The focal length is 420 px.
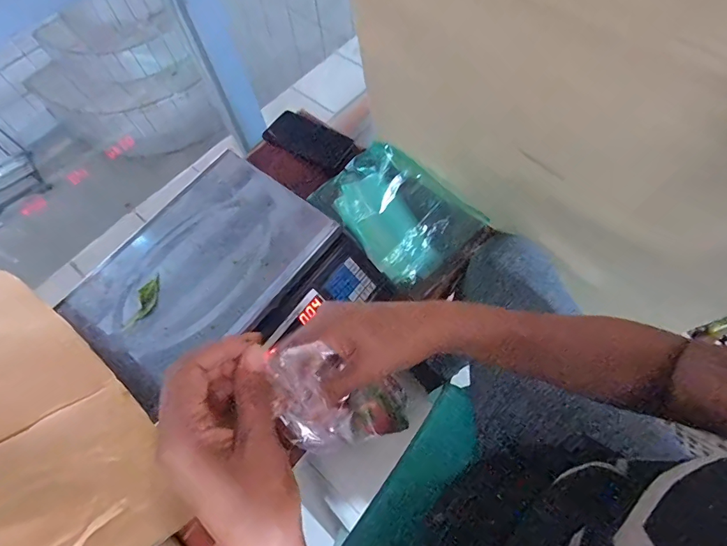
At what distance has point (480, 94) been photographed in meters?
0.467

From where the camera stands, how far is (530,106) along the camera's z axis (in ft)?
1.424

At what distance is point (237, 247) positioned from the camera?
562 millimetres

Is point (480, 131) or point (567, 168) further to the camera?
point (480, 131)

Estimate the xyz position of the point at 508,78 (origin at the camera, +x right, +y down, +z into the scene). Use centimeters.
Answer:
(14.9, -20.0, 42.8)

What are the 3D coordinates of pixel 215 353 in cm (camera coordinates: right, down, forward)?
(-8.8, 4.8, 24.9)

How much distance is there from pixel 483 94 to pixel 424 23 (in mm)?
99

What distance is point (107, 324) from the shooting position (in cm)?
53.2

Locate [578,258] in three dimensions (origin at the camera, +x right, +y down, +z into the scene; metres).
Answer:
(0.296, -0.021, 0.571)

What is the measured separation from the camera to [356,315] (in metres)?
0.310

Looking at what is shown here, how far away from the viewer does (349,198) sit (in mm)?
691

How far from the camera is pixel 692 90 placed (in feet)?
1.063

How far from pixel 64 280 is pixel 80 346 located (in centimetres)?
73.5

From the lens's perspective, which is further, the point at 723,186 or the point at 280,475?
the point at 723,186

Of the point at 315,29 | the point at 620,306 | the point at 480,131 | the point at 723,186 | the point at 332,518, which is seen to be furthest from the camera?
the point at 315,29

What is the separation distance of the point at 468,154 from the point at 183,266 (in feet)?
1.345

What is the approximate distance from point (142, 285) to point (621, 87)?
0.576 meters

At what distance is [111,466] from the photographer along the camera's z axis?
1.221ft

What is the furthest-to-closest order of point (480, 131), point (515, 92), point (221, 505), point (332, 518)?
point (332, 518) → point (480, 131) → point (515, 92) → point (221, 505)

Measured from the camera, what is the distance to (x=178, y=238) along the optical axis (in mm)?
567

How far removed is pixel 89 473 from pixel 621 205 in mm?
576

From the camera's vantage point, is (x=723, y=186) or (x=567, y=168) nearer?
(x=723, y=186)

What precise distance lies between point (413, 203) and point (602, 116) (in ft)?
0.937
